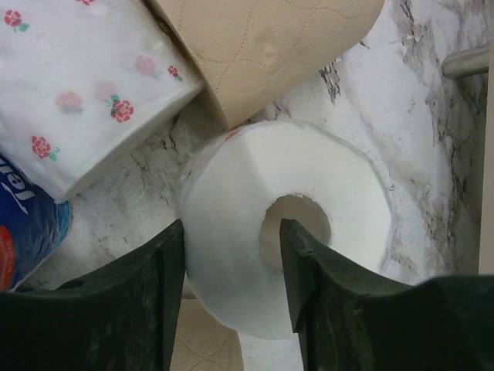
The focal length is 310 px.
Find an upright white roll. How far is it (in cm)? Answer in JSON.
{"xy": [324, 178], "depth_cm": 13.8}
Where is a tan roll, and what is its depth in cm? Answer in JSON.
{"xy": [270, 46], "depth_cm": 14.3}
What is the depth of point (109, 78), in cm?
12.2
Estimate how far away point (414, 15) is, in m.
0.27
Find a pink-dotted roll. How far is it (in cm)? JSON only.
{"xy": [85, 93], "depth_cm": 12.0}
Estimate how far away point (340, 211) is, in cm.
14.2
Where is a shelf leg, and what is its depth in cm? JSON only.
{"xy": [467, 60], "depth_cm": 26.7}
